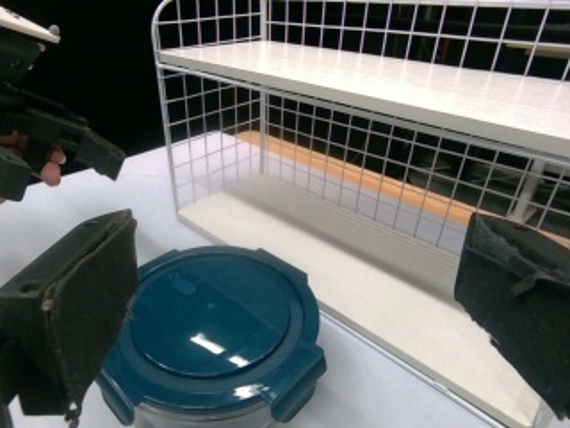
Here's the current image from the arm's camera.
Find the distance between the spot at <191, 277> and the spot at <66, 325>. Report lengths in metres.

Somewhere around 0.228 metres.

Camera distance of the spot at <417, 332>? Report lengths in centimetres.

About 32.7 centimetres from the camera.

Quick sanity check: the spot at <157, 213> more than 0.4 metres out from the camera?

yes

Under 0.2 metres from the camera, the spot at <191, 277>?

no

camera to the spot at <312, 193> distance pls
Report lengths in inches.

Close to 20.7 inches.

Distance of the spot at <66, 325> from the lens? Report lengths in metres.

It's about 0.062 metres away.

